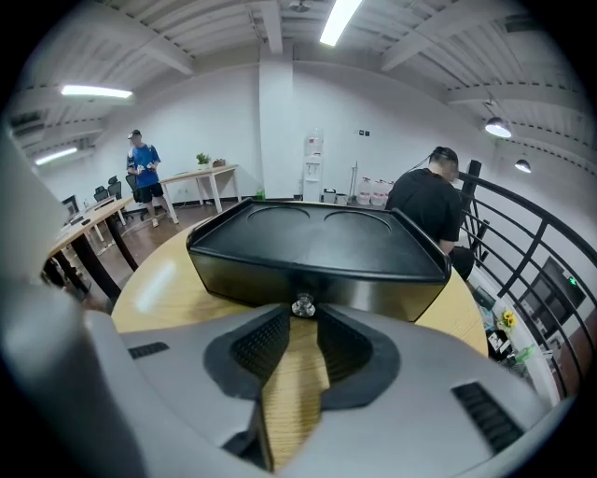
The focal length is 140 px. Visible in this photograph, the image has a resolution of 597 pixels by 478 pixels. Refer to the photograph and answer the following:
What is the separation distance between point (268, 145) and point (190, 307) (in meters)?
2.689

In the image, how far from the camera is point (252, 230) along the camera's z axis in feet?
0.491

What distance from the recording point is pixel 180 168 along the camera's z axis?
7.550 ft

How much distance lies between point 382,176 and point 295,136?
1944 millimetres

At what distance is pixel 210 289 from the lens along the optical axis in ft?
0.504

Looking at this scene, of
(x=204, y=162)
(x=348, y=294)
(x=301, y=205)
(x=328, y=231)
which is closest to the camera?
(x=348, y=294)

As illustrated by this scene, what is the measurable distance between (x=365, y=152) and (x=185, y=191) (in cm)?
387.0

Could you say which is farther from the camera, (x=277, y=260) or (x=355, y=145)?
(x=355, y=145)

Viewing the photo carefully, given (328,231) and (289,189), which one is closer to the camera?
(328,231)

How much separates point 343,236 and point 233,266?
0.358 feet

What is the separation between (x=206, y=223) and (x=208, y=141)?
10.355 ft

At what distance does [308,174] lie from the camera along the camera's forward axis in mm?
2343

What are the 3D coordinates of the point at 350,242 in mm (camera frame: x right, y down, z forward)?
(50, 5, 133)

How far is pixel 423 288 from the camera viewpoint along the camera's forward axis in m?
0.102

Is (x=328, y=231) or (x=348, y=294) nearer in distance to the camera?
(x=348, y=294)

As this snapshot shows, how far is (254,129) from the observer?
2138mm

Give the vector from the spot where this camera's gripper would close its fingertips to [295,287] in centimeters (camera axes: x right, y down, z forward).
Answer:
(0.4, -1.0, 1.1)

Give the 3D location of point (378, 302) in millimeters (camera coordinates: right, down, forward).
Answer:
(73, 61, 113)

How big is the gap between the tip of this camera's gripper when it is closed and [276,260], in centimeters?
3.8

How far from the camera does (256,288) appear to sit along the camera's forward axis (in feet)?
0.427

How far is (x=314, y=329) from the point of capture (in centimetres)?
12.8

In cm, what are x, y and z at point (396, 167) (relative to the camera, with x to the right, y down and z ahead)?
(208.0, -148.5, 246.1)

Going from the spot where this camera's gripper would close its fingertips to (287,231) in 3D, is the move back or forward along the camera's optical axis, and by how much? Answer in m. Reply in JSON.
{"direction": "forward", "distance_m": 0.039}

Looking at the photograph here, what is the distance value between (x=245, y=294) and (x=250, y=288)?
0.015 meters

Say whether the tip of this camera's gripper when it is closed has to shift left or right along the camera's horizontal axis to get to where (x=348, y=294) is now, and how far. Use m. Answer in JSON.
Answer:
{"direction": "right", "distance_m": 0.050}

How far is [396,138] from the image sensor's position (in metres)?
2.155

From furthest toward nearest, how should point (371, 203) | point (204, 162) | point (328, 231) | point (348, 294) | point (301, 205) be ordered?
point (371, 203) → point (204, 162) → point (301, 205) → point (328, 231) → point (348, 294)
